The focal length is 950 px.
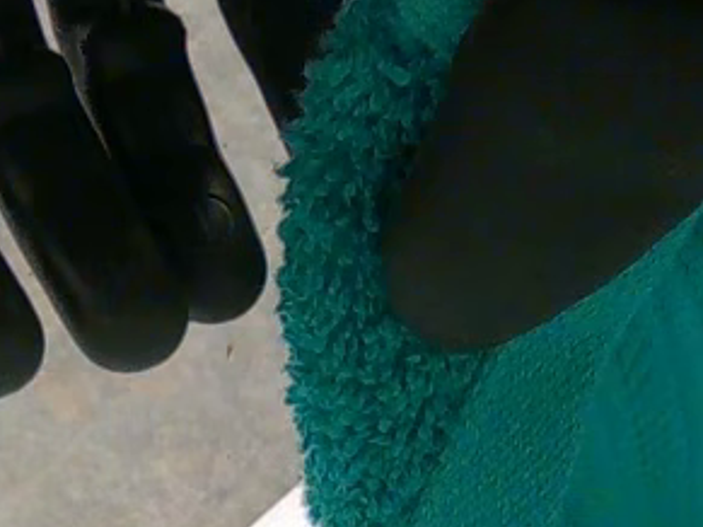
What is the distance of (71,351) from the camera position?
23.47 inches

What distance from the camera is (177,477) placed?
61.4 cm

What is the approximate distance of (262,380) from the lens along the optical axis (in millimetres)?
632

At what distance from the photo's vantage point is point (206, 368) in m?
0.621

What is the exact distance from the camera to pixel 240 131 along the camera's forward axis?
631 millimetres

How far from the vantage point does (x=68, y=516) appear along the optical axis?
59.3 centimetres

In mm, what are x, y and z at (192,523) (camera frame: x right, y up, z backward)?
(-107, -174, -615)

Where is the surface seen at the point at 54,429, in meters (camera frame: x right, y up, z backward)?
(-0.193, -0.107, -0.592)

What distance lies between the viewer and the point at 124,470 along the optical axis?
1.982 feet

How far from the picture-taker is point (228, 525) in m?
0.621

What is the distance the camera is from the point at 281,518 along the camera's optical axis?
1.941ft
